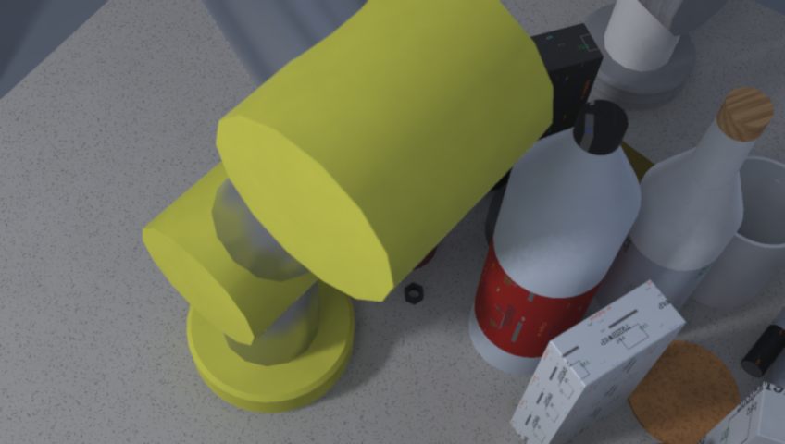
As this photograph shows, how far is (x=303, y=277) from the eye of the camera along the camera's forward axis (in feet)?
2.112

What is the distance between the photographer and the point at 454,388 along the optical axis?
81.5 centimetres

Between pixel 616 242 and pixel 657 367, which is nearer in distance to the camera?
pixel 616 242

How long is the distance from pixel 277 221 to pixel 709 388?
0.512 metres

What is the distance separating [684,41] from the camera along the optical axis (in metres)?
0.971

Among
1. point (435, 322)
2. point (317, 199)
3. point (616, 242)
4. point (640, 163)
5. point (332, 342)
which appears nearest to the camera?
point (317, 199)

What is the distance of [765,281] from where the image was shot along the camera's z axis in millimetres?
833

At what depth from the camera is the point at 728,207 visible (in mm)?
664

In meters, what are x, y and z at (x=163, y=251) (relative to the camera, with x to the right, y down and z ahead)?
(-0.152, 0.019, 0.642)

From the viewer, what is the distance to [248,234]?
554 mm

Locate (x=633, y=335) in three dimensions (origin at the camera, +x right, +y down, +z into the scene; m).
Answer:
(0.163, 0.077, 0.654)

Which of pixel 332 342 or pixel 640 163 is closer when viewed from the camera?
pixel 332 342

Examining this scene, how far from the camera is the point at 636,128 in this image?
0.958m

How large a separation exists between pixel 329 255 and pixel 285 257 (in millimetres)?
116

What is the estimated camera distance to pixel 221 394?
0.786m

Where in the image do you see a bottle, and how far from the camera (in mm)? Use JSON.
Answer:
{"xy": [554, 238], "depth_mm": 622}

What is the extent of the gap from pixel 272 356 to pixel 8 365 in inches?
9.03

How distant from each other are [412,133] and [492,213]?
0.490 meters
